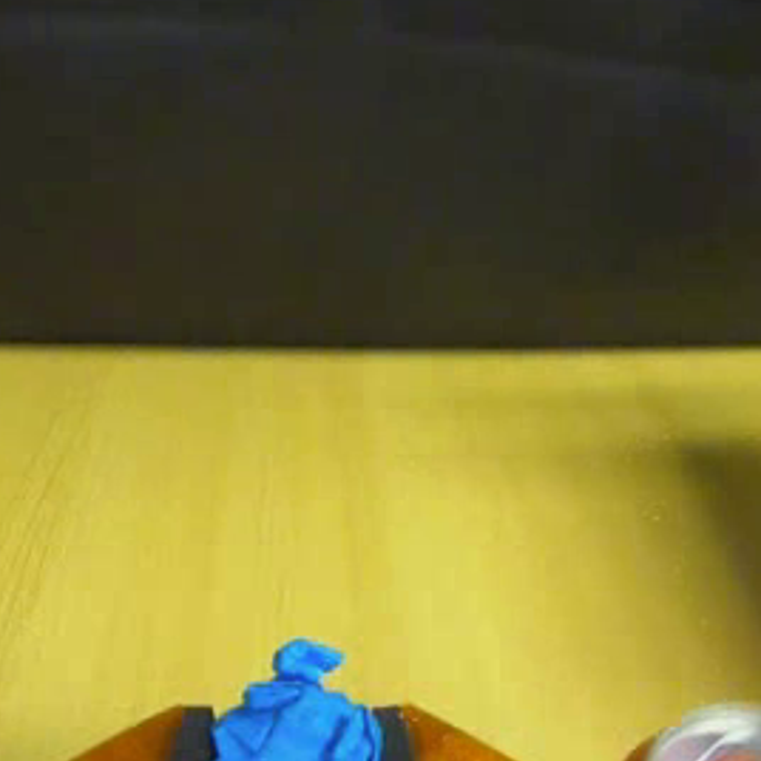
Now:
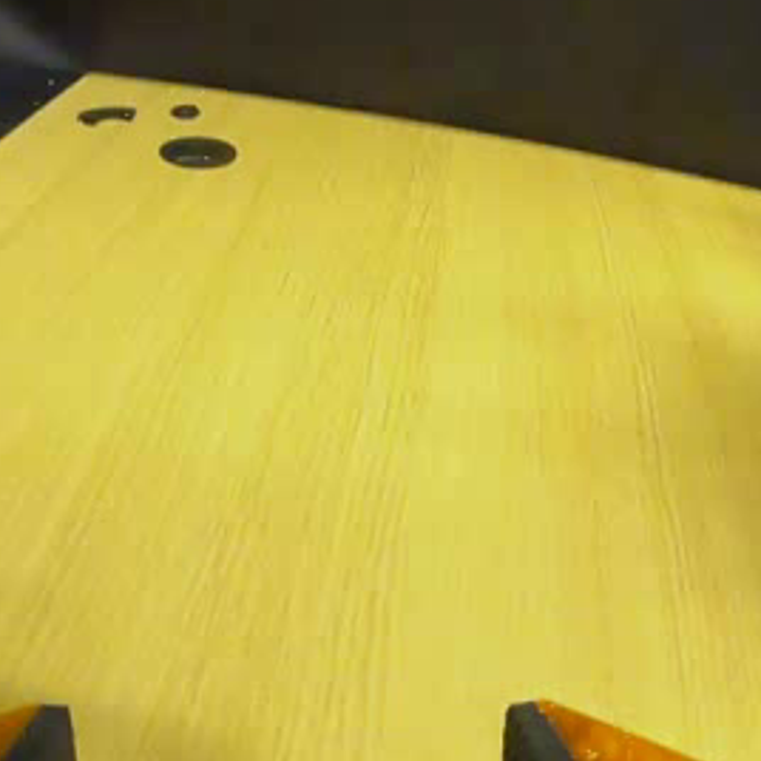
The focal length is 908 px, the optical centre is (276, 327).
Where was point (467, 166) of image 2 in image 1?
[106, 400]
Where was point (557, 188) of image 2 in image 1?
[216, 410]
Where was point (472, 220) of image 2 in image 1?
[92, 485]
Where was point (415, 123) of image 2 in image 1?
[61, 346]
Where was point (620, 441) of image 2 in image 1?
out of view
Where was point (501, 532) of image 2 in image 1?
out of view
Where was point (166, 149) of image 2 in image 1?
out of view
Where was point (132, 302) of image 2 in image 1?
out of view
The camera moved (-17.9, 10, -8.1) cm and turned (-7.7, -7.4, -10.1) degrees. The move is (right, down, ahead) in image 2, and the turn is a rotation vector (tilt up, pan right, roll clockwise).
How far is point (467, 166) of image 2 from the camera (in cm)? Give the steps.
Same point in image 1: (106, 400)
Lens distortion: too large to triangulate
Depth: about 66.3 cm
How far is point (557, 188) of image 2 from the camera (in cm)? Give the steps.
Same point in image 1: (216, 410)
Lens distortion: too large to triangulate
Depth: about 65.0 cm
